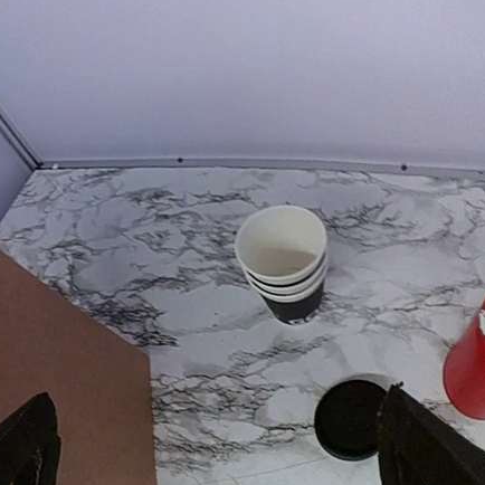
Prompt: Relative to the bag seen at (3,342), is the camera's pointing error a rightward one? Answer in JSON.
Response: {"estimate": "yes"}

Prompt: Assuming grippers parked at each side edge of the image and the closer one picks things up, will the right gripper pick up the bag seen at (3,342)? Answer in JSON.
Response: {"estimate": "no"}

